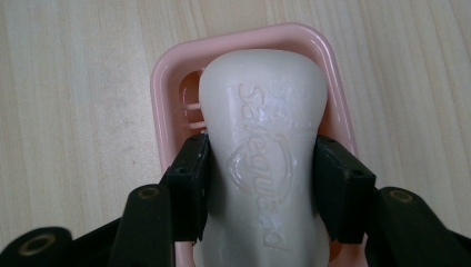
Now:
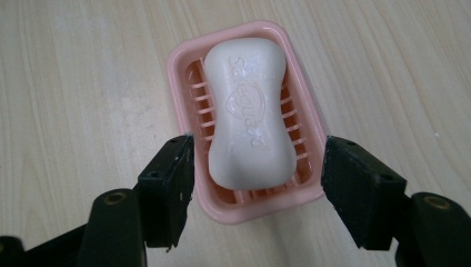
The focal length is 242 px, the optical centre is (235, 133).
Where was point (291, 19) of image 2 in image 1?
[335, 16]
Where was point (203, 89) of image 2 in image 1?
[200, 119]
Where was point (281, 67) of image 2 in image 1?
[321, 105]
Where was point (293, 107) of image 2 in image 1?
hidden
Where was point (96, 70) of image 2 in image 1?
[61, 62]
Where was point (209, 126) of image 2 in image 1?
hidden
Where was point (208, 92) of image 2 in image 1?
[206, 125]
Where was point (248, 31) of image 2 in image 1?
[275, 38]
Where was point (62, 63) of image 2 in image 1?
[16, 47]
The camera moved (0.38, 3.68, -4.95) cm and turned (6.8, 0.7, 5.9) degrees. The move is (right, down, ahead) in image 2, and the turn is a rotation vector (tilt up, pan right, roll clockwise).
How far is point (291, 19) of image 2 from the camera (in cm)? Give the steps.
In image 1: (335, 16)
Lens distortion: small
With the camera's turn undone = (335, 16) rotated by (-6.8, -0.7, -5.9) degrees = (316, 41)
Parallax in x = 316 - 291 = 25 px
Pixels from centre = 316 - 235 = 81 px
Depth = (focal length * move right - pixels from centre * move ahead) / parallax = (242 * 0.38 - 81 * (-4.95)) / 25 = (91.96 - (-400.95)) / 25 = 492.91 / 25 = 19.7 cm
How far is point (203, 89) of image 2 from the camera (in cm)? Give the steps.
In image 1: (200, 119)
Lens distortion: small
With the camera's turn undone = (200, 119) rotated by (-6.8, -0.7, -5.9) degrees = (197, 152)
Parallax in y = 152 - 89 = 63 px
Pixels from centre = 152 - 133 = 19 px
Depth = (focal length * move down - pixels from centre * move ahead) / parallax = (242 * 3.68 - 19 * (-4.95)) / 63 = (890.56 - (-94.05)) / 63 = 984.61 / 63 = 15.6 cm
